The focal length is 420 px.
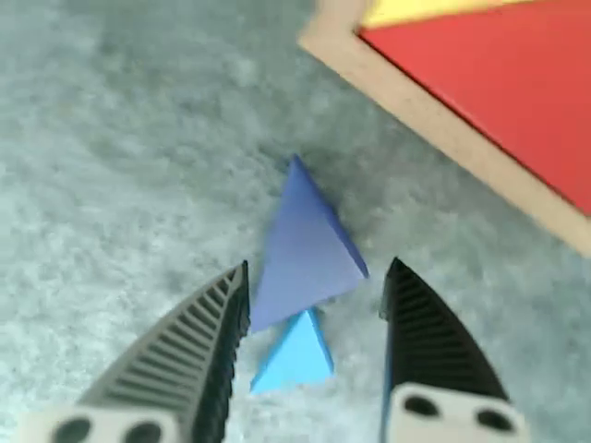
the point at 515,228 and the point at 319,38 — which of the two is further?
the point at 515,228

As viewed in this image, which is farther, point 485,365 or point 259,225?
point 259,225

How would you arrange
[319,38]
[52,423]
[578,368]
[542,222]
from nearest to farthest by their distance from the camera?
[52,423] < [319,38] < [542,222] < [578,368]

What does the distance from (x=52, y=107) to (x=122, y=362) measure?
7.9 centimetres

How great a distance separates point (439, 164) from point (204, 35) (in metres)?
0.079

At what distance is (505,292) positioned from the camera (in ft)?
0.506

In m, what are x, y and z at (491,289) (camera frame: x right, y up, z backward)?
(0.075, -0.026, -0.153)

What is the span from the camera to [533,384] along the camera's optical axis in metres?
0.179

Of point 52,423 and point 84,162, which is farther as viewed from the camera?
point 84,162

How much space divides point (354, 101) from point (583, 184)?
0.241ft

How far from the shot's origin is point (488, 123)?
0.117 meters

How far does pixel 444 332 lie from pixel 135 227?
0.323ft

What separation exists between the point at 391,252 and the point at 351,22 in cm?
7.5

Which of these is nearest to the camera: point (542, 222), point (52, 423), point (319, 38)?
point (52, 423)

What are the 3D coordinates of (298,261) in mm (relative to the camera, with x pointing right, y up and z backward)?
(4, -14, -133)

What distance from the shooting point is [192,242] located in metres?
0.141

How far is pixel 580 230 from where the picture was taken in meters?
0.134

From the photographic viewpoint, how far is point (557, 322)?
0.161m

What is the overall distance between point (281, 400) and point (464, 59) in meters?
0.141

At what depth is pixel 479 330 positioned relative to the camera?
0.531 ft

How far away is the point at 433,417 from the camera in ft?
0.232

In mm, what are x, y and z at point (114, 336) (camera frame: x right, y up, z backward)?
(-64, -45, -157)

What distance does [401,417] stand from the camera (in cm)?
6.9
